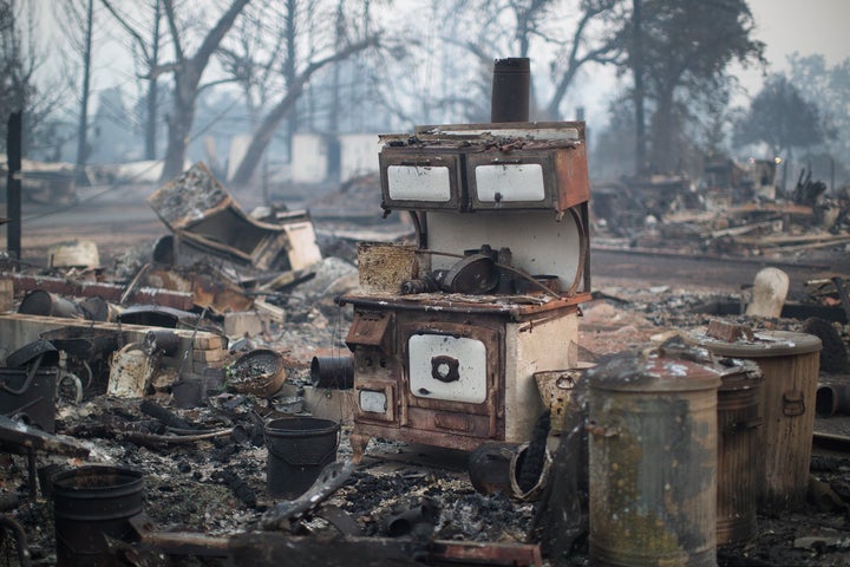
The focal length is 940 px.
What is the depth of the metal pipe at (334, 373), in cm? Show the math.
Edge pixels: (309, 373), (353, 373)
True span ~ 36.2 cm
Apparent span = 353 - 309 = 44 px
Distance from the camera = focal length * true span / apparent span = 940 * 36.2 / 44 = 773.4 cm
